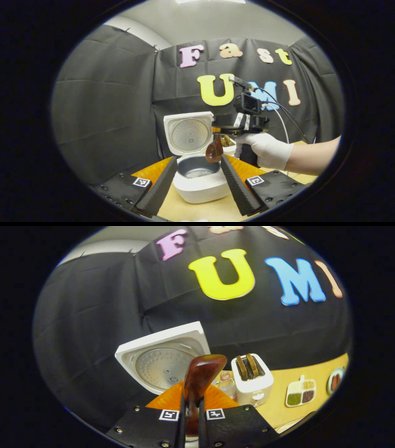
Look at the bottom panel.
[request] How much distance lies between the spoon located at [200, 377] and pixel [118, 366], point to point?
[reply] ~101.1 centimeters
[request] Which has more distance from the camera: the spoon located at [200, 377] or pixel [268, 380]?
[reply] pixel [268, 380]
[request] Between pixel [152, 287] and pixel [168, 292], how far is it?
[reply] ~15.3 centimeters
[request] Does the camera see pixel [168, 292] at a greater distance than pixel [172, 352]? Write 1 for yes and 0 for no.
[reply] 1
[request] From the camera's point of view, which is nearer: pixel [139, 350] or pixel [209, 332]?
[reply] pixel [139, 350]
